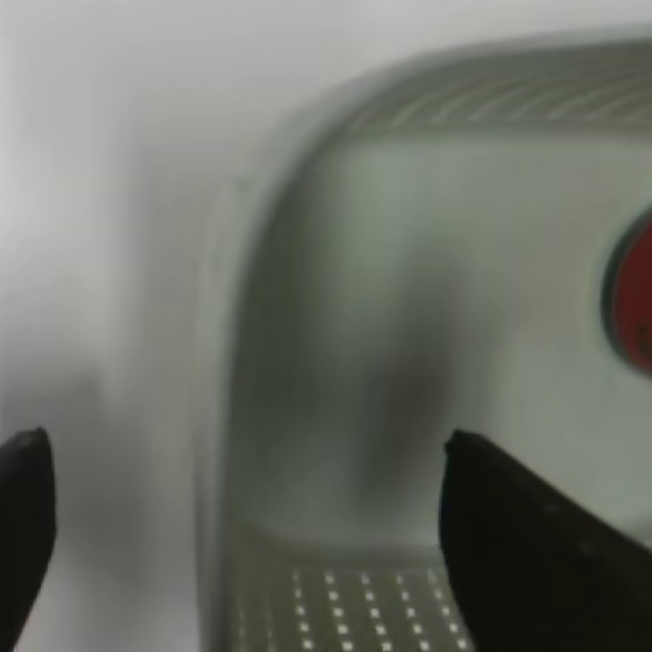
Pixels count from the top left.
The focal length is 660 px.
left or right from the fingertips to the cola: right
forward fingertip travel left to the cola: 0.066 m
